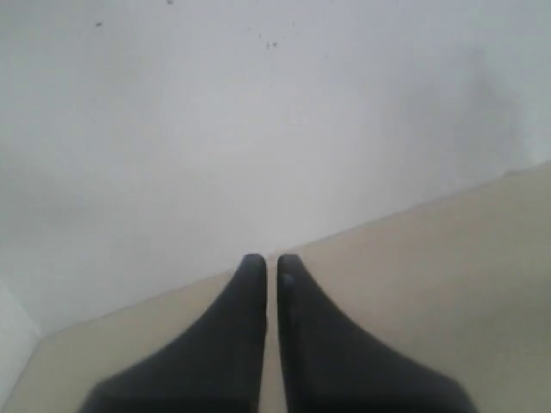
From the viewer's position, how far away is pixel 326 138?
0.583 meters

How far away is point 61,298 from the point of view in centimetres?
64.7

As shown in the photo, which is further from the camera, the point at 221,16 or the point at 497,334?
the point at 221,16

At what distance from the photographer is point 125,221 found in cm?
60.4

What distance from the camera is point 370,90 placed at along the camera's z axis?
1.837 ft

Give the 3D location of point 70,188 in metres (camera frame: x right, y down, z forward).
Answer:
(-0.270, 0.001, 0.567)

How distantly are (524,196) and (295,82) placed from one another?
35.9 cm

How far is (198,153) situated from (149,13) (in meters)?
0.178

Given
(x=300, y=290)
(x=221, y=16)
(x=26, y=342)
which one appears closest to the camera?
(x=300, y=290)

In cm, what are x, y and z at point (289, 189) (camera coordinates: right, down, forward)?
(2.3, 0.4, 61.3)

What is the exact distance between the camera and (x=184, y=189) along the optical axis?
593mm

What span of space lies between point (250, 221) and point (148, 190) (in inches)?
5.99

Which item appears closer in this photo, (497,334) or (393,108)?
(497,334)

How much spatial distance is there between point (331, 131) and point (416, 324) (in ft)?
0.872

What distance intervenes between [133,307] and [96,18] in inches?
16.53

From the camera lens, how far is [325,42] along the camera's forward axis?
52.6cm

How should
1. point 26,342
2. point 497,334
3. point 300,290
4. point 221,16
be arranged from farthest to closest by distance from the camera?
point 26,342 → point 221,16 → point 497,334 → point 300,290

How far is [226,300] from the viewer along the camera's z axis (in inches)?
3.74

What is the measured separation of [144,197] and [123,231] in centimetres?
6.5

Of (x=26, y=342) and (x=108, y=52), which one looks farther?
(x=26, y=342)

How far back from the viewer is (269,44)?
51.9 cm

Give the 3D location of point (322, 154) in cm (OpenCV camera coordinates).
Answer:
(6.8, -4.6, 59.3)

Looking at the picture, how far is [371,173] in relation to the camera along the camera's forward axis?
2.019 feet
